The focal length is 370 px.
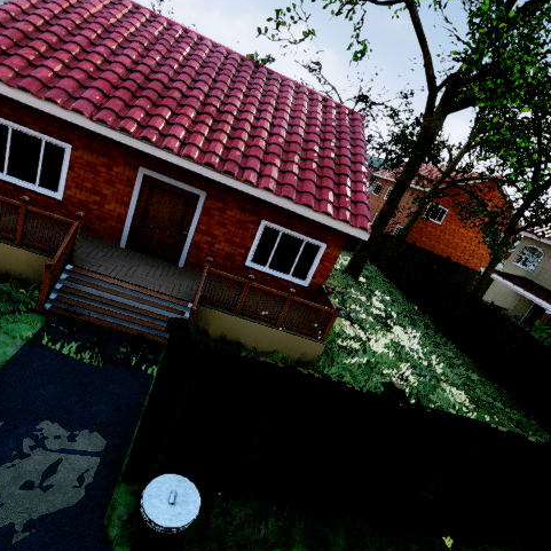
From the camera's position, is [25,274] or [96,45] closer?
[25,274]

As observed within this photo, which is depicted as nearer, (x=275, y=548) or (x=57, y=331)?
(x=275, y=548)

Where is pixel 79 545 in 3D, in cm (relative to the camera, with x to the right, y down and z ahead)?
(-226, 313, 405)

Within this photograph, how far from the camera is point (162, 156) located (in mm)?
8907

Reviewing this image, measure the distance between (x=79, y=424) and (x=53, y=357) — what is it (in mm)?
1616

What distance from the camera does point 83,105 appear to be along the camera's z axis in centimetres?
848

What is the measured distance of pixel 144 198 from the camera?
9.84 metres

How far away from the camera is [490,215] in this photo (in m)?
15.8

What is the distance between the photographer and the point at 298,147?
36.0 ft

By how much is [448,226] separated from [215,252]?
29597 millimetres

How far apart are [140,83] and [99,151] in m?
2.19

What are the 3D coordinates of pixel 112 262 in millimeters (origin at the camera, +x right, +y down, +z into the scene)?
(-3991, -288, 9068)

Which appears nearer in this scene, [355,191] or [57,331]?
[57,331]

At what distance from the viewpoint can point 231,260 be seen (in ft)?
34.8

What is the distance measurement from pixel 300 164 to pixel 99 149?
5.24 meters

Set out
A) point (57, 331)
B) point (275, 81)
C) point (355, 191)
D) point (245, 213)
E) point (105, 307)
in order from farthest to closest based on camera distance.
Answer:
point (275, 81) → point (355, 191) → point (245, 213) → point (105, 307) → point (57, 331)

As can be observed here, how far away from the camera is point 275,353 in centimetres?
907

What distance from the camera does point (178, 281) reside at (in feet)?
31.4

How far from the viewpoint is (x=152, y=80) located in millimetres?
10203

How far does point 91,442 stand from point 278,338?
5043mm

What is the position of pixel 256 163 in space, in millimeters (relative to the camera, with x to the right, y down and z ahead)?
(-497, -2879, 9707)

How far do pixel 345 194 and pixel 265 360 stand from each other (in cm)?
710

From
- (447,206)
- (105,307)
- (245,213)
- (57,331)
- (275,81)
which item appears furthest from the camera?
(447,206)
